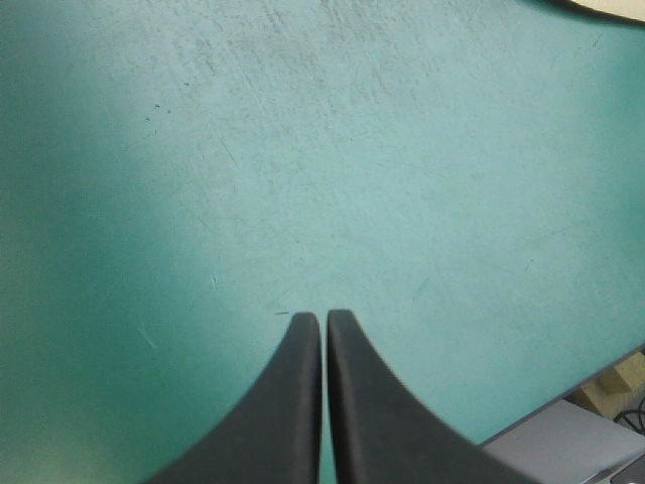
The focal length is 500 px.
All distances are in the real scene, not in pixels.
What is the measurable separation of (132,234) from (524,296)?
27.5 cm

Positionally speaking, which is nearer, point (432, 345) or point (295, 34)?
point (432, 345)

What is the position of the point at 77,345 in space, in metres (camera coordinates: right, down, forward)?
(-0.152, 0.081, 0.317)

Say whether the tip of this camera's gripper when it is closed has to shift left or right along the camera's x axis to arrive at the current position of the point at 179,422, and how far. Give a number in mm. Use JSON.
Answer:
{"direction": "left", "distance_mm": 86}

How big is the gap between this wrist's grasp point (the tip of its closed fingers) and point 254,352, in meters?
0.215

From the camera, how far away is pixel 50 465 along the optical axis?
0.959 ft

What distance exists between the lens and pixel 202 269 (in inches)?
13.39

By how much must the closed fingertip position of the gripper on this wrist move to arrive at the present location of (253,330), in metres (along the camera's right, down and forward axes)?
(-0.044, 0.043, 0.208)

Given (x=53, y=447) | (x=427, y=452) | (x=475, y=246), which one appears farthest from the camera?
(x=475, y=246)

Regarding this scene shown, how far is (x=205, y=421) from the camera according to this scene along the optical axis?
1.005 feet

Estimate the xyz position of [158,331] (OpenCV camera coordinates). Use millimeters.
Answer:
(-103, 74, 324)

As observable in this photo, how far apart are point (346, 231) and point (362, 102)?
0.112m

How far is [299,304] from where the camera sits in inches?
13.24

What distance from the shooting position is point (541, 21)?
1.460ft

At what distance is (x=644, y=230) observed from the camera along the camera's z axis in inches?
14.78

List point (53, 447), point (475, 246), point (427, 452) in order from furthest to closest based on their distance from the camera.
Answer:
point (475, 246) → point (53, 447) → point (427, 452)

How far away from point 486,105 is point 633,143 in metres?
0.120

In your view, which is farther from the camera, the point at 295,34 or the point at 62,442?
the point at 295,34

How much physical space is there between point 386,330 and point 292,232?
0.093 m

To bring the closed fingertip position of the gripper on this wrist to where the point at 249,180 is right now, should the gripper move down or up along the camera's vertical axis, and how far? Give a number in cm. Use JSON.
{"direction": "up", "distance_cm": 5.8}

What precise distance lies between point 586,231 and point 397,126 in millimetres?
160

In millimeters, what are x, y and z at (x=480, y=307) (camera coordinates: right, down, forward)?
(111, 62, 344)

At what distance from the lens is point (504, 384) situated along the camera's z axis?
0.327 m

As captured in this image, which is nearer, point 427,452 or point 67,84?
point 427,452

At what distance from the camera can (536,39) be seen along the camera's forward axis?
436 mm

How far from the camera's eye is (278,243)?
351mm

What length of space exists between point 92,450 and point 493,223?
30.2cm
